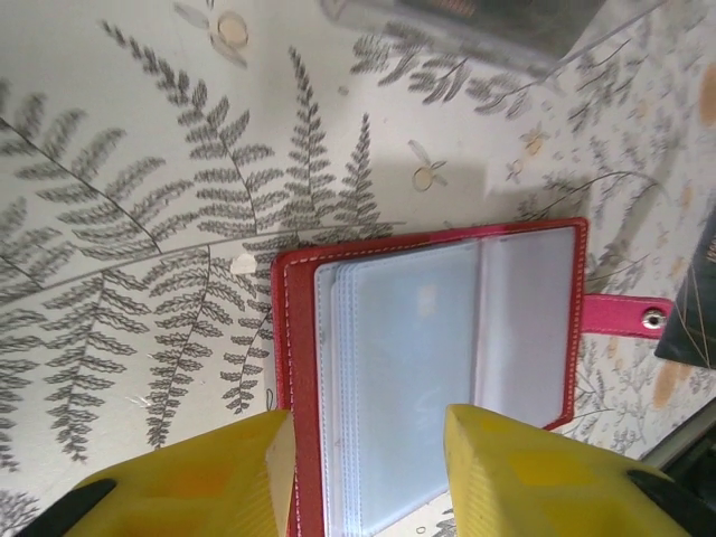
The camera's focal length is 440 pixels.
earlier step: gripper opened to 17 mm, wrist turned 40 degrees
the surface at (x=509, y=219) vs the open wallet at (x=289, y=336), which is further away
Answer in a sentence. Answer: The surface at (x=509, y=219), it's more distant.
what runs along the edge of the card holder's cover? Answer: there's a line of light-coloured stitching along its edge.
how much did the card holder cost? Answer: can't tell from the photo
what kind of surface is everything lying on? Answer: a pale surface with a plant print
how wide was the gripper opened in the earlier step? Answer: 17 mm
